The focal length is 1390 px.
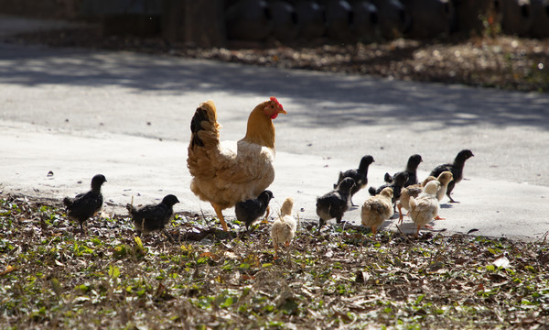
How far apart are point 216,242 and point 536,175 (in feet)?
19.1

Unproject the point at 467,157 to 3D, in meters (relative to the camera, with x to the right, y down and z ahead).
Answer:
(2.07, -0.08, 14.91)

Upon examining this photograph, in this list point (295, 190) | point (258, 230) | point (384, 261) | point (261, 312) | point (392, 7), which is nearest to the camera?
point (261, 312)

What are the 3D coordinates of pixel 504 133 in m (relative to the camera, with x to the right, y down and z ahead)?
(3.47, -0.48, 20.87)

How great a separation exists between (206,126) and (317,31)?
97.0 feet

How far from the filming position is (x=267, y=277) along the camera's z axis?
31.1ft

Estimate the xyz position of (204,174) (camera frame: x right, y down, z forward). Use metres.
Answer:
(-0.61, 0.08, 11.98)

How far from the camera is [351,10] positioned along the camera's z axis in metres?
41.5

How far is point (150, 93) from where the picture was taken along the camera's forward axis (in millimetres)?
25984

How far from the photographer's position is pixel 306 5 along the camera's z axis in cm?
4106

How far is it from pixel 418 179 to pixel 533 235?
380 centimetres

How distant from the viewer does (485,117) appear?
2331 centimetres

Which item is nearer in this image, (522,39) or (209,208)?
(209,208)

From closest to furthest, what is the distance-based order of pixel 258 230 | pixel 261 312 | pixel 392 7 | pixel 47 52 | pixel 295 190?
pixel 261 312 → pixel 258 230 → pixel 295 190 → pixel 47 52 → pixel 392 7

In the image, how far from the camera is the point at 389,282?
977 centimetres

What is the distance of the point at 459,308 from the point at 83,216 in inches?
154

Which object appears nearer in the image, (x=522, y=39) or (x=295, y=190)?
(x=295, y=190)

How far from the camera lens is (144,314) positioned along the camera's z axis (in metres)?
8.25

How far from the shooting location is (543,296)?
30.3ft

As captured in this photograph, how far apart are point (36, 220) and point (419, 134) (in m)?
9.36

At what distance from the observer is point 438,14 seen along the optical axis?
41.7 metres

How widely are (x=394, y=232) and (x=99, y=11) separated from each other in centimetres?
2828

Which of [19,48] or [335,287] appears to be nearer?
[335,287]
